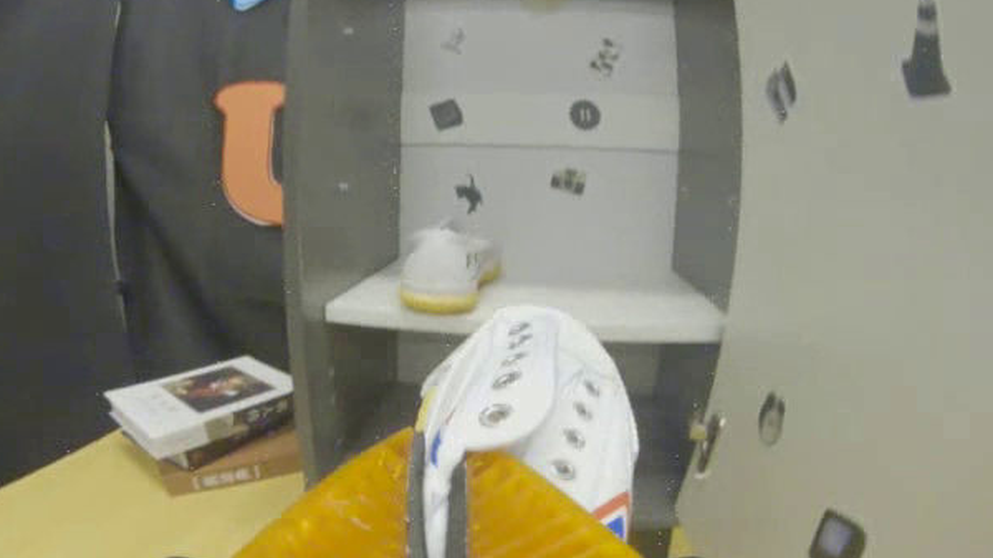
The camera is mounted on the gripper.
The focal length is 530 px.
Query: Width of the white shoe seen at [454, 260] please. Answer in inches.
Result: 2.6 in
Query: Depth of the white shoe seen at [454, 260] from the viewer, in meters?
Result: 0.421 m
